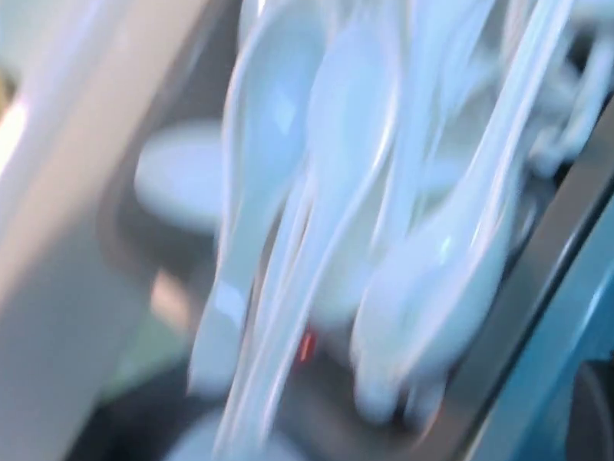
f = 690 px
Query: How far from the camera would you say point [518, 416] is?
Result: 227 millimetres
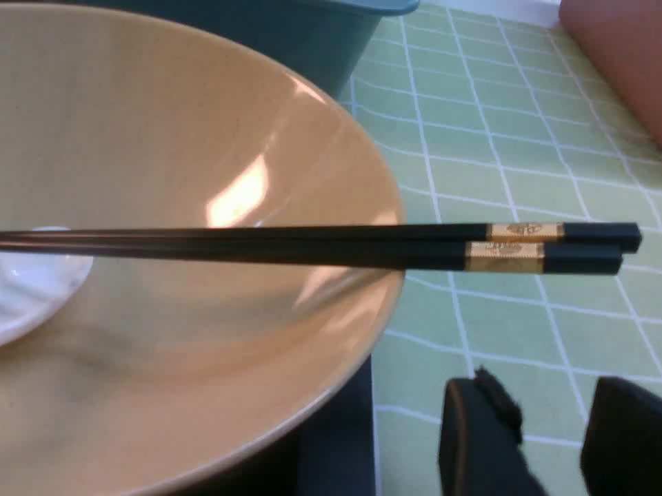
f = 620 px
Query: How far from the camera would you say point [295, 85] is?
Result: 249 millimetres
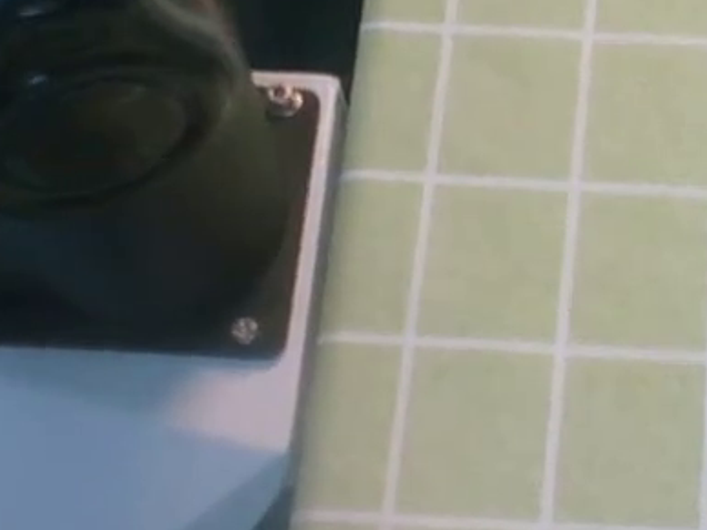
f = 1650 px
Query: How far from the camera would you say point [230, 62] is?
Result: 380 millimetres
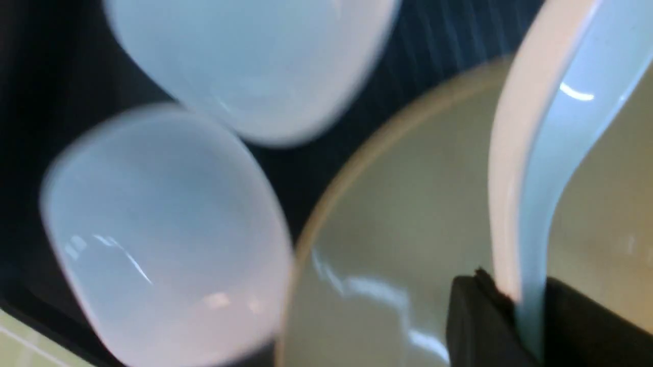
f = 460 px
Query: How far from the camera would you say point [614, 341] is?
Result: 82 millimetres
